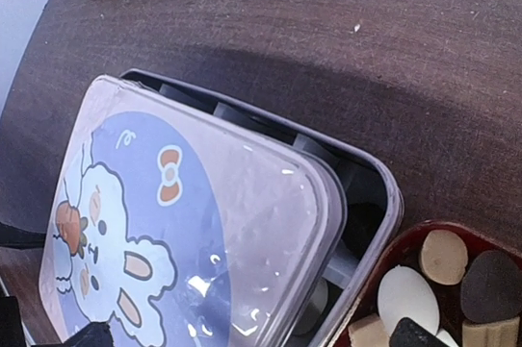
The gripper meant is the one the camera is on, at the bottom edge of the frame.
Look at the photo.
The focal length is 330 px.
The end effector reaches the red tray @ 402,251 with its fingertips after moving 6.8 cm to the right, 0.0 cm up and 4.4 cm forward.
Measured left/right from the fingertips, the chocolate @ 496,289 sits 10.5 cm to the right.
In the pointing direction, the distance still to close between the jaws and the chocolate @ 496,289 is 1.3 cm.
